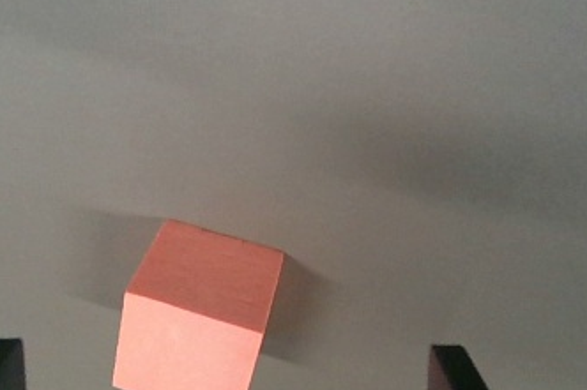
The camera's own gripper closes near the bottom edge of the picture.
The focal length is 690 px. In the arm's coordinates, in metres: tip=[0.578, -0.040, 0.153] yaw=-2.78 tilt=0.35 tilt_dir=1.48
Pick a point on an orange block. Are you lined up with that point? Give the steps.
Orange block: at (198, 320)
Spot straight below the gripper: (302, 119)
Gap right in the picture: about -0.039 m
Gap up in the picture: about -0.072 m
Picture right, in the arm's axes = (cos(yaw), sin(yaw)) = (cos(-2.78), sin(-2.78)) = (-0.935, -0.354)
Picture up, in the arm's axes = (-sin(yaw), cos(yaw)) = (0.354, -0.935)
Move = gap right * picture right + gap up * picture up = -0.039 * (-0.935, -0.354) + (-0.072) * (0.354, -0.935) = (0.011, 0.081) m
Goal = tip + move = (0.578, -0.040) + (0.011, 0.081) = (0.589, 0.041) m
Length of the move = sqrt(0.011^2 + 0.081^2) = 0.082 m
Lined up (within 0.02 m)? 0.082 >= 0.02, so no
